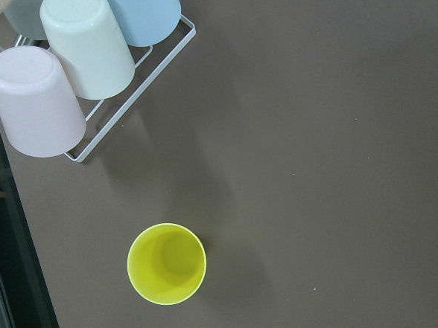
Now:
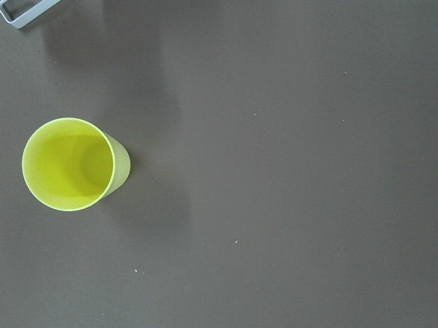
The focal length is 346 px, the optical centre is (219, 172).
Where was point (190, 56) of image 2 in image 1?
[226, 143]
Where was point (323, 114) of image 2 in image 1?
[351, 156]
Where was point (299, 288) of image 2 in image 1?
[385, 315]
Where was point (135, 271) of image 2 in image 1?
out of view
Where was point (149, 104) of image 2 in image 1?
[204, 191]
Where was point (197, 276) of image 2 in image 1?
out of view
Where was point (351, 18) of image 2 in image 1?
[347, 74]
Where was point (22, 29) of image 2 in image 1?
[84, 161]
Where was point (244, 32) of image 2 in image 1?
[264, 111]
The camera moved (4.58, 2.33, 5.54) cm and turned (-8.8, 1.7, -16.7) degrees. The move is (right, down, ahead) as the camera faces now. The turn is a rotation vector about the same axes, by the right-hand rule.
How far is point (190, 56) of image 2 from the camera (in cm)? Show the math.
Match in image 1: (226, 143)
Lens distortion: small
Corrected for the turn = (226, 143) rotated by (8.8, -1.7, 16.7) degrees = (232, 91)
Shift in x = 232 - 190 = 42 px
Pixels from centre = 232 - 219 = 13 px
Depth = (focal length * move right - pixels from centre * move ahead) / shift = (346 * 4.58 - 13 * 5.54) / 42 = (1584.68 - 72.02) / 42 = 1512.66 / 42 = 36.0 cm
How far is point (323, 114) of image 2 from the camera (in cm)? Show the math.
Match in image 1: (351, 156)
Lens distortion: small
Corrected for the turn = (351, 156) rotated by (8.8, -1.7, 16.7) degrees = (348, 141)
Shift in y = 141 - 114 = 27 px
Pixels from centre = 141 - 172 = -31 px
Depth = (focal length * move down - pixels from centre * move ahead) / shift = (346 * 2.33 - (-31) * 5.54) / 27 = (806.18 - (-171.74)) / 27 = 977.92 / 27 = 36.2 cm
